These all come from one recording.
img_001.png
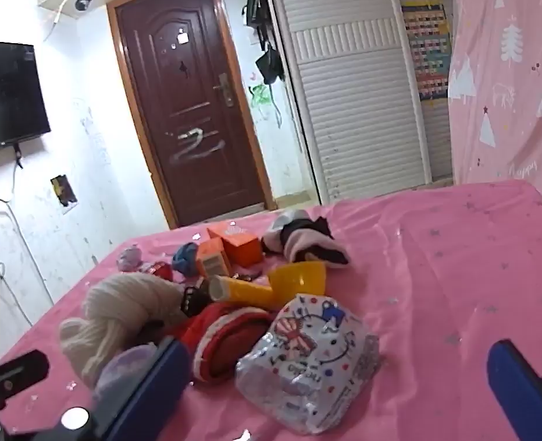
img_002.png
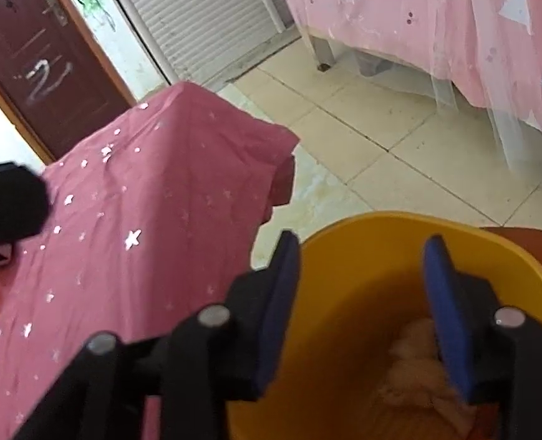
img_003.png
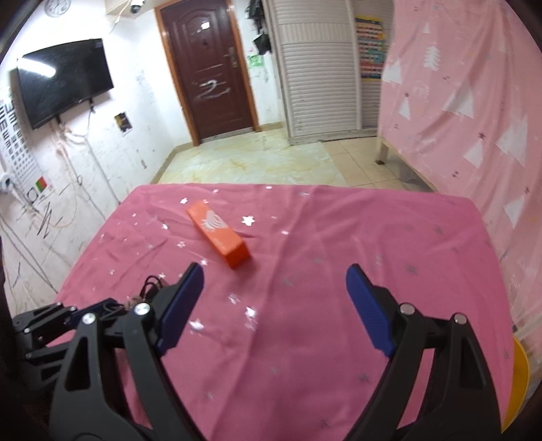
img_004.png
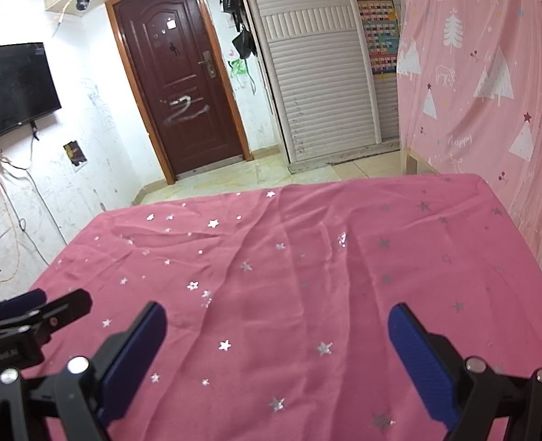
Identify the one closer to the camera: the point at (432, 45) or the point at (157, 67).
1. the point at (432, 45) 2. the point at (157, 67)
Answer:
1
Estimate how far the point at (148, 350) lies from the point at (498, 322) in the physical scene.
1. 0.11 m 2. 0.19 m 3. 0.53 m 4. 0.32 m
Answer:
2
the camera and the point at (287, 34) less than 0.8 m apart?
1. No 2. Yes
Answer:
1
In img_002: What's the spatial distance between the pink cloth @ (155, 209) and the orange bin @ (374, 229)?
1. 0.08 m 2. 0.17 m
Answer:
2
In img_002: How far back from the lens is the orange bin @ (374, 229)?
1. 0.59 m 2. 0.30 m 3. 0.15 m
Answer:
2
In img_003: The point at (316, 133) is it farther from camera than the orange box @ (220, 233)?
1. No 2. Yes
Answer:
2
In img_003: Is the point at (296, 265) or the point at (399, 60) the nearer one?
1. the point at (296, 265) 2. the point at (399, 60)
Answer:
1
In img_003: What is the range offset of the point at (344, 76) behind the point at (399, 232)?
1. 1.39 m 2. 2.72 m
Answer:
1
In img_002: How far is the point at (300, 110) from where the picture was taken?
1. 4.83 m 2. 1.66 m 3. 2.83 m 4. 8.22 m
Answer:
2
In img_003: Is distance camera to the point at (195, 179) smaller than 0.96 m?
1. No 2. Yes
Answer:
1
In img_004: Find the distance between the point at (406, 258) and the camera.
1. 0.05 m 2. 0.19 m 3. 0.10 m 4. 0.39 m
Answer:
2
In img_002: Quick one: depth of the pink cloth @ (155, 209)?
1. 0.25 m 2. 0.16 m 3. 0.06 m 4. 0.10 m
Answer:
1
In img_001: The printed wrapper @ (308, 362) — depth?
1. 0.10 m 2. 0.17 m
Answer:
2
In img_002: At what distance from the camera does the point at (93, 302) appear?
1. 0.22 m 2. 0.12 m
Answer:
1
